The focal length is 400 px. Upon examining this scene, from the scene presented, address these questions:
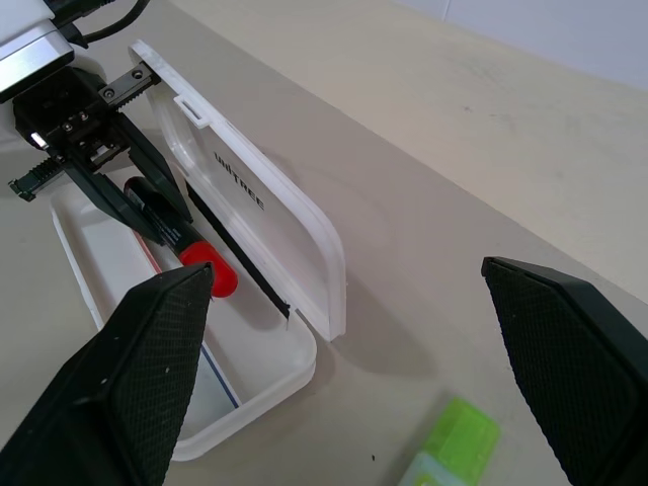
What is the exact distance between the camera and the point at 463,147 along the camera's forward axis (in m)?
0.372

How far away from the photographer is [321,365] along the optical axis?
0.690 ft

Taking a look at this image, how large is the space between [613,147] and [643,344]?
0.412m

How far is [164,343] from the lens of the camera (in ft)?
0.235

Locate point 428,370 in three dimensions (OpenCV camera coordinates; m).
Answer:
(0.058, 0.068, 0.211)

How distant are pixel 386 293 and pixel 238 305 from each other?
0.089 metres

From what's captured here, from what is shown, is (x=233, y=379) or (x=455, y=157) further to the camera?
(x=455, y=157)

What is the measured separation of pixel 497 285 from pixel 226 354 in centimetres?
15.4

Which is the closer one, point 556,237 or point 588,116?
point 556,237

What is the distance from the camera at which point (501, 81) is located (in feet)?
1.567

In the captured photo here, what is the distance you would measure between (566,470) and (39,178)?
0.258 m

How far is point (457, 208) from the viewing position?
1.019 feet

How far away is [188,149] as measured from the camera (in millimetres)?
281

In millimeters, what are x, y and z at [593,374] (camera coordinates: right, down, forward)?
(44, 21, 64)

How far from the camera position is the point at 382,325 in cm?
22.9

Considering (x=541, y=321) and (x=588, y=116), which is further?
(x=588, y=116)

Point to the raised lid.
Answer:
(265, 209)

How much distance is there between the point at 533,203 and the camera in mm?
319
